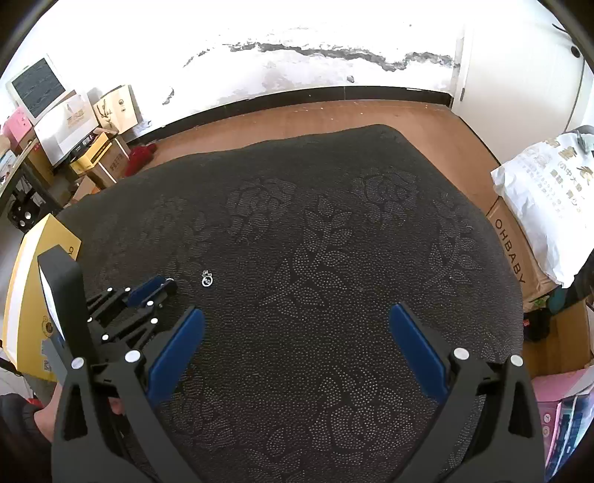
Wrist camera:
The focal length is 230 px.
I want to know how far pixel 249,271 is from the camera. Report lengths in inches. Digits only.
9.4
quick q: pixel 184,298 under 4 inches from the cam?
no
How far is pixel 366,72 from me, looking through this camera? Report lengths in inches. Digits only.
42.8
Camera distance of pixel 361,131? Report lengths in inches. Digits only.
13.6
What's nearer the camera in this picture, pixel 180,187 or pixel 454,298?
pixel 454,298
